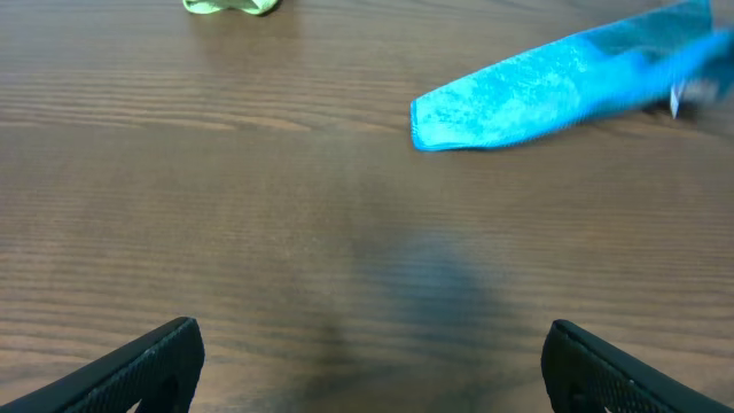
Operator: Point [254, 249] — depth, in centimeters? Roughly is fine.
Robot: 24 centimeters, roughly.
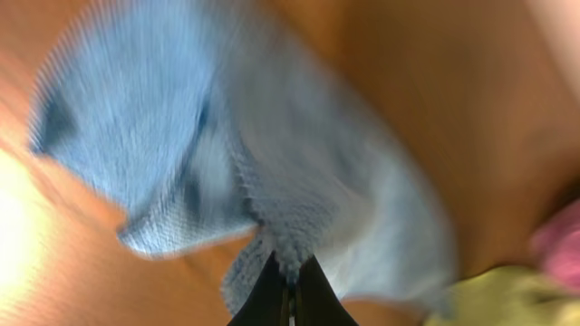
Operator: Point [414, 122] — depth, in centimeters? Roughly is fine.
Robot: 23 centimeters, roughly.
